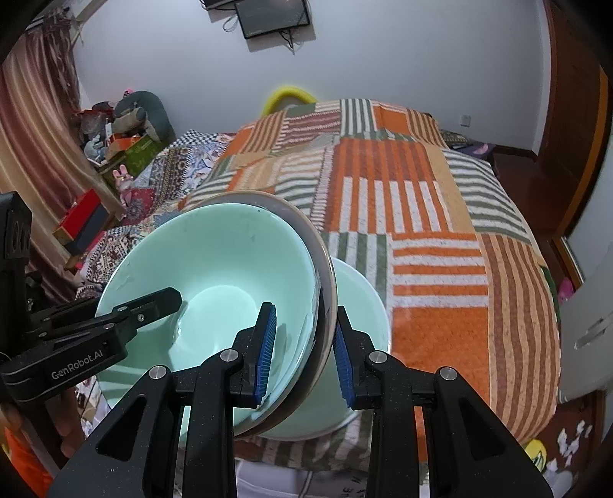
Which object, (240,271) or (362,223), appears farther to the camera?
(362,223)

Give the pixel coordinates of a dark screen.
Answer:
(272, 15)

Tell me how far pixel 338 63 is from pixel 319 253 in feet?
5.033

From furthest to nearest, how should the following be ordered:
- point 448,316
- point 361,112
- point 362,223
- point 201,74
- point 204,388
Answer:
point 201,74
point 361,112
point 362,223
point 448,316
point 204,388

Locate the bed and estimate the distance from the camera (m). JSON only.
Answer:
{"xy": [433, 245], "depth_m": 0.249}

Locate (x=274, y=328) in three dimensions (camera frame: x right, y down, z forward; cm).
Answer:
(-1.2, 3.5, 11.0)

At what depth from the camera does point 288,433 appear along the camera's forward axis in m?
0.162

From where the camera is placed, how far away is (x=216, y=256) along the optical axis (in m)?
0.159

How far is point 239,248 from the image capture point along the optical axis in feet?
0.495

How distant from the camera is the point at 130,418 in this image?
0.044m

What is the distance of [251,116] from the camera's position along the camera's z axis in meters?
1.417

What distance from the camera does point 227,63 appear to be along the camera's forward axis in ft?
3.599

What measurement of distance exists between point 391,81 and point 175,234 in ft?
5.263

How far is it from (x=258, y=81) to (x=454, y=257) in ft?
5.091

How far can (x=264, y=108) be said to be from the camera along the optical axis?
1347 mm

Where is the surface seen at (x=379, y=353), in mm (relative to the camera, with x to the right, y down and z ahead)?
(29, 35, 77)

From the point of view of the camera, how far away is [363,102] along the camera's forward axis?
0.649 m

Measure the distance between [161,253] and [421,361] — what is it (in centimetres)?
24.7

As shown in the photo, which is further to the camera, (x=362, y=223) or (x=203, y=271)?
(x=362, y=223)
